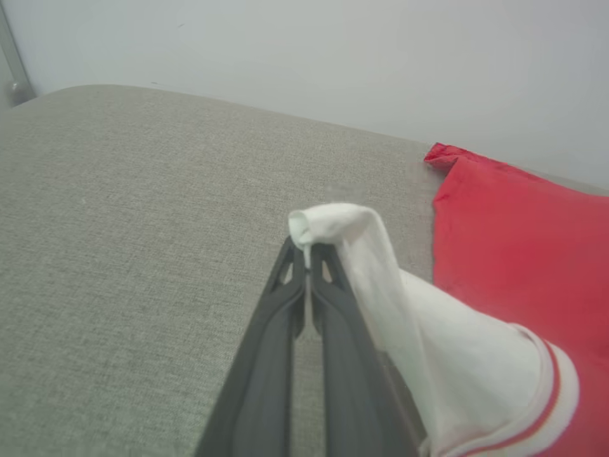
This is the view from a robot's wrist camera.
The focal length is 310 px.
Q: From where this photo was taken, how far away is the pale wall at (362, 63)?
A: 52.1 centimeters.
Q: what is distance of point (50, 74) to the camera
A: 61.8 centimeters.
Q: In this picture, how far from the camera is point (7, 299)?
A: 17.2 centimeters.
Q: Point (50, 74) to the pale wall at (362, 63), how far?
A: 62.0 centimeters.
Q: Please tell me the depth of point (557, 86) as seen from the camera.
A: 49.5 centimeters.
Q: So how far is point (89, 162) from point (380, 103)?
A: 47.3 centimeters.
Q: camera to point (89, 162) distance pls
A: 26.6 centimeters.
